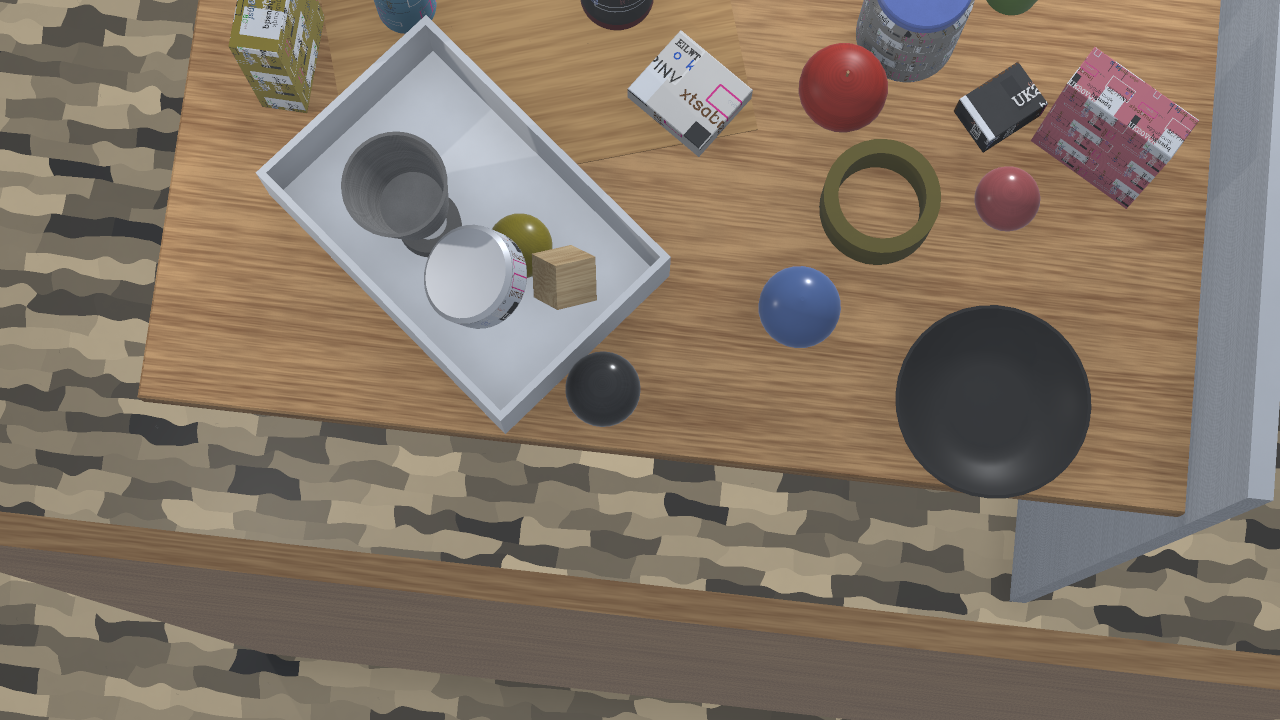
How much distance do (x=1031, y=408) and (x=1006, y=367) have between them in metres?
0.042

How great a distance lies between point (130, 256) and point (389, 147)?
1.109m

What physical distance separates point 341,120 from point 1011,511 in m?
1.228

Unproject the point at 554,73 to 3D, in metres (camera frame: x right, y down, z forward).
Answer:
(-0.076, -0.256, 2.017)

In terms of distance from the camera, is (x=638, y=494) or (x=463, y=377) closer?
(x=463, y=377)

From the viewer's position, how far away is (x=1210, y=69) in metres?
2.022

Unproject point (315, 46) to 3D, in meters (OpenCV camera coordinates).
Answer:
(-0.287, -0.278, 2.002)

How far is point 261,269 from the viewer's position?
198.6 centimetres

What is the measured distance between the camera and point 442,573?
134.6 centimetres

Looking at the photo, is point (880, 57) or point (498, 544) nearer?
point (880, 57)

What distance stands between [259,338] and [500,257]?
0.793ft

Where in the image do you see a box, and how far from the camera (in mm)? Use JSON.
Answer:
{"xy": [689, 93], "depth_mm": 1986}

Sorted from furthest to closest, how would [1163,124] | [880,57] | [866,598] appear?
[866,598]
[880,57]
[1163,124]

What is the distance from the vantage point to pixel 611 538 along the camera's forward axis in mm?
2863

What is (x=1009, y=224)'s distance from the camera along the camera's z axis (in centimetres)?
195.5

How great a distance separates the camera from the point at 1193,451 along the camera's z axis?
1.945 meters

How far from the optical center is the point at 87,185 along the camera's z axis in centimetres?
294.3

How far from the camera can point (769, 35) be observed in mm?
2026
